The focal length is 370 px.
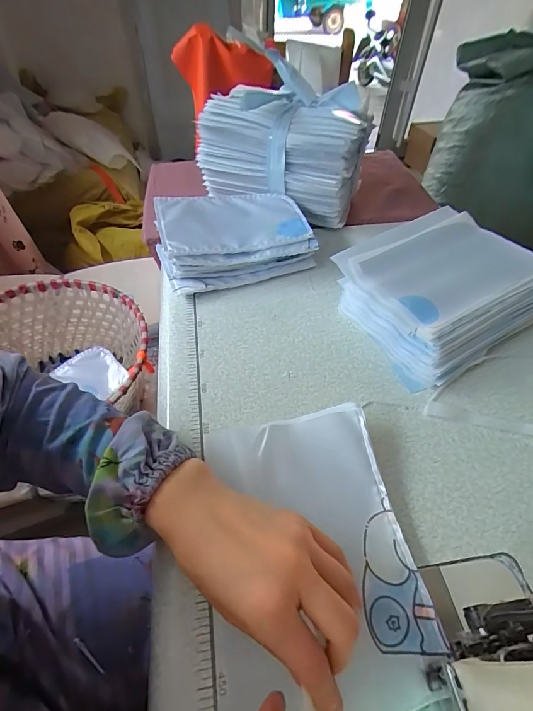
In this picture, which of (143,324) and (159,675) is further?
(143,324)

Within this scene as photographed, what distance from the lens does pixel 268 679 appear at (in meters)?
0.259

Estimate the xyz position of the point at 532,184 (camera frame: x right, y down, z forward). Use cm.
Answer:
(119.8, -77.0, 168.0)

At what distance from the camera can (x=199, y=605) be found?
0.289m

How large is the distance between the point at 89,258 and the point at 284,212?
4.055 ft

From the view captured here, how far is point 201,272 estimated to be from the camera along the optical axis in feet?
1.671

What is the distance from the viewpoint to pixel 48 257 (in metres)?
1.574

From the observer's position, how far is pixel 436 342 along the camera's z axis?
1.299 feet

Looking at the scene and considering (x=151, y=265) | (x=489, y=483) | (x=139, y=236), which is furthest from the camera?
(x=139, y=236)

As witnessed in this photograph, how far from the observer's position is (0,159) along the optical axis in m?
1.322

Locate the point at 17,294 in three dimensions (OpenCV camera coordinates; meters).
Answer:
(-0.569, -0.139, 0.852)

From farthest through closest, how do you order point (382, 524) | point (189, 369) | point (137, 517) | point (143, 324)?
point (143, 324) → point (189, 369) → point (382, 524) → point (137, 517)

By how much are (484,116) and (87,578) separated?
209.0 cm

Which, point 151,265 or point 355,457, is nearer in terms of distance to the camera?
point 355,457

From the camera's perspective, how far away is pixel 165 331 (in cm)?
47.7

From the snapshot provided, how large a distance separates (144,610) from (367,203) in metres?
0.685

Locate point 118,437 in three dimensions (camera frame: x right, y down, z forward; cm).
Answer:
(-11.3, 6.3, 28.6)

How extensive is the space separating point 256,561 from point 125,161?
1.786 metres

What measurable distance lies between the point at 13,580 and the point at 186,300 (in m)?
0.379

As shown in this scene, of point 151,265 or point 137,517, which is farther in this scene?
point 151,265

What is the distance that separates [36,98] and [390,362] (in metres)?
2.089

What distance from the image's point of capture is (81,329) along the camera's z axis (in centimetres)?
96.7

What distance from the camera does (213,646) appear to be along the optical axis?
27.2 centimetres
